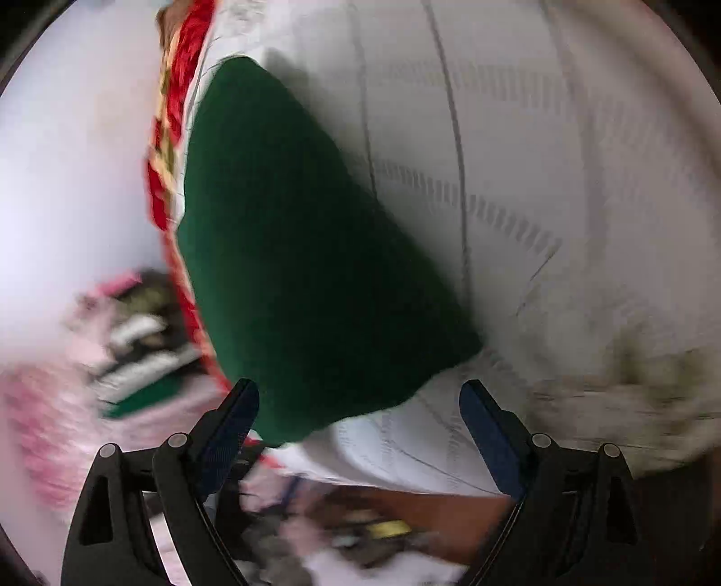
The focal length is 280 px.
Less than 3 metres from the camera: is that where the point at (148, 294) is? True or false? true
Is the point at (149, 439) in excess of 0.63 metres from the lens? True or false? true
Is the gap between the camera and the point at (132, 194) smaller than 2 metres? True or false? true
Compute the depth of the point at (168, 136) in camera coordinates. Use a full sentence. Along the camera's viewing axis, the point at (168, 136) is 0.60 metres out.
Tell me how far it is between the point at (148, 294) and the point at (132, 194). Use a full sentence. In the real scene, the point at (148, 294) and the point at (132, 194) are separated by 0.70 metres, point to point.
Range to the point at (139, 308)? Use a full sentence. The estimated depth of the point at (139, 308) from the camera is 1.41 metres.
